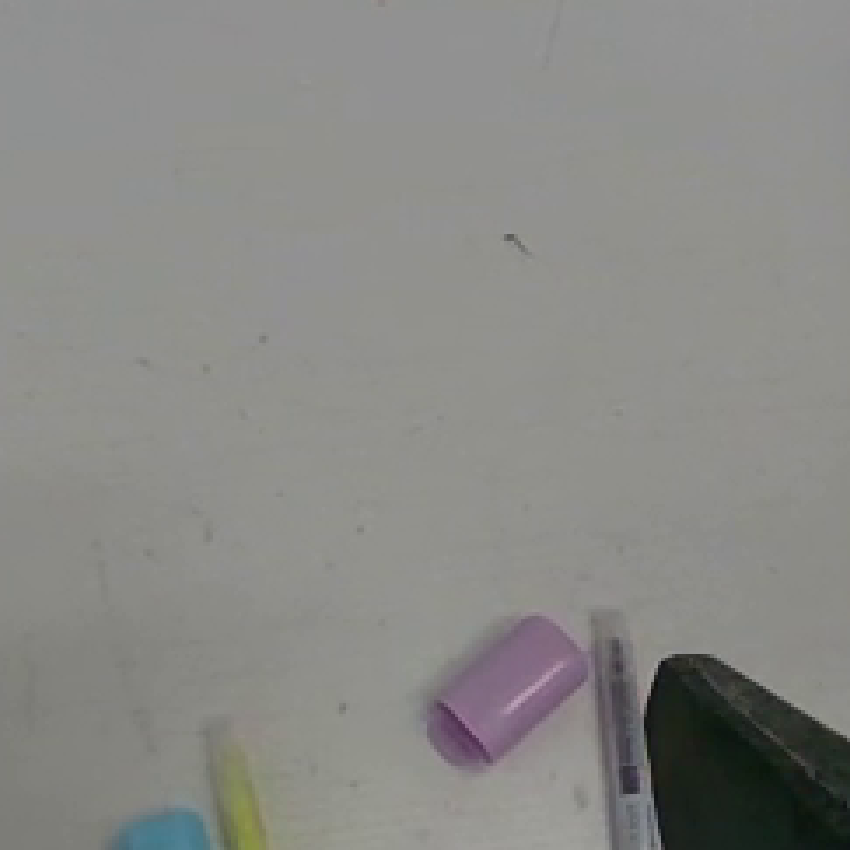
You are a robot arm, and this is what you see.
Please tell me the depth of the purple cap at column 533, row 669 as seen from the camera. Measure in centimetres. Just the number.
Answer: 37.1
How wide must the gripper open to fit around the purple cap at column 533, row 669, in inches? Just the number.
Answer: 1.0
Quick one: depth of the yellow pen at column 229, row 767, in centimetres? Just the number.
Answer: 37.2
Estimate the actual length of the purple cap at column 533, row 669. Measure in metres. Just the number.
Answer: 0.047
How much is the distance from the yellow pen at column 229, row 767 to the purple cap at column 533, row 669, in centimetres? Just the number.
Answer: 8.6
